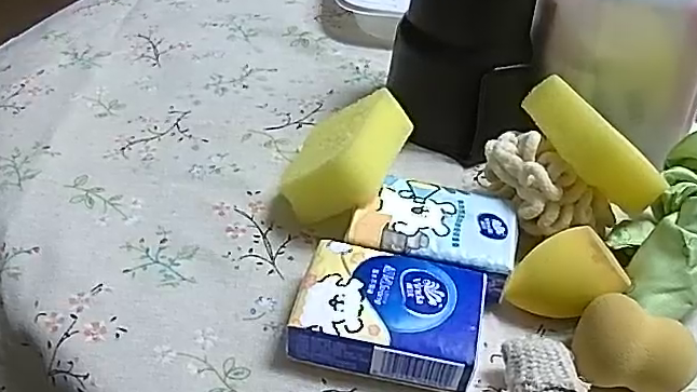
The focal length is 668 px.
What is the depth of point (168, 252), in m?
0.308
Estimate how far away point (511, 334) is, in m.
0.293
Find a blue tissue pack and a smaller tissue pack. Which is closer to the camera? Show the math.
Blue tissue pack: at (389, 318), depth: about 25.9 cm
Smaller tissue pack: at (439, 233), depth: about 29.7 cm
Depths: 25.9 < 29.7
Closer to the camera: blue tissue pack
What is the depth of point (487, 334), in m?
0.293
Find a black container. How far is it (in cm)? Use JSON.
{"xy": [460, 36], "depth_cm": 34.6}
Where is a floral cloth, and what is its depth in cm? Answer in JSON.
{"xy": [152, 203], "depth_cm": 33.1}
